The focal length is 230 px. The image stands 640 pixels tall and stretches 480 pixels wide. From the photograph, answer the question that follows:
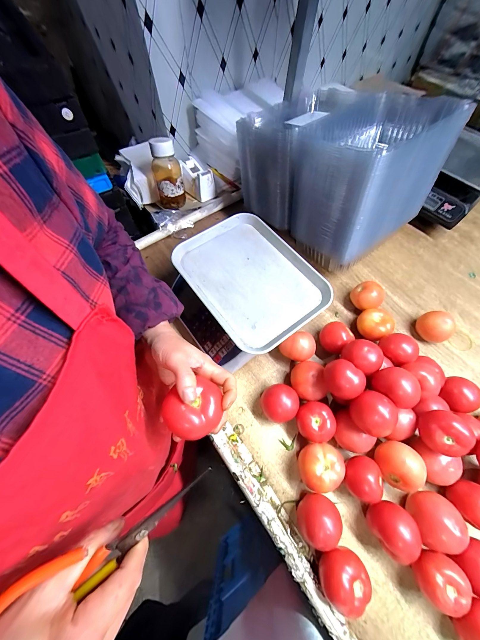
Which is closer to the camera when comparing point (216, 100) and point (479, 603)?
point (479, 603)

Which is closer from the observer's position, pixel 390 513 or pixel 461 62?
pixel 390 513

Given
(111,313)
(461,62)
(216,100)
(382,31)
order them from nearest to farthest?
(111,313), (216,100), (382,31), (461,62)

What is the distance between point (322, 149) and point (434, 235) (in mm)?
476

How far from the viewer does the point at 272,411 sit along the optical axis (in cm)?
41.3

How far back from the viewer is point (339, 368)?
0.379 m

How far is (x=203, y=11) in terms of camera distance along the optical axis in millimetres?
591

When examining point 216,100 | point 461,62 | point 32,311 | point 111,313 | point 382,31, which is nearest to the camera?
point 32,311

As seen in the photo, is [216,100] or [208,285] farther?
[216,100]

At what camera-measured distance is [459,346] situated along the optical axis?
504 mm

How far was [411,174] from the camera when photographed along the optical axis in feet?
1.329

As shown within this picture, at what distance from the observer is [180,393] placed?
242 mm

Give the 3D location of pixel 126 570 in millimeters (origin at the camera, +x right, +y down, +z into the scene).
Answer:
(-88, 195, 178)

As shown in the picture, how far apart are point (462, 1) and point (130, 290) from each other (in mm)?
1448

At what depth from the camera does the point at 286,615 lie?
1.205 ft

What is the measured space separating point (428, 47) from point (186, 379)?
5.262ft

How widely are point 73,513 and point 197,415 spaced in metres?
0.125

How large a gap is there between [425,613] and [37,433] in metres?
0.569

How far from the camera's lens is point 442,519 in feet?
1.098

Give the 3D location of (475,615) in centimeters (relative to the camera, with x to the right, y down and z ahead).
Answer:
(31.8, 40.0, 31.0)

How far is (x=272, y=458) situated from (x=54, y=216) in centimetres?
45.4

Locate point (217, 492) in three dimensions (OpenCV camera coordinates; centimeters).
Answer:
(-9.6, 74.7, 99.0)

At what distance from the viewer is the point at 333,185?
1.323ft
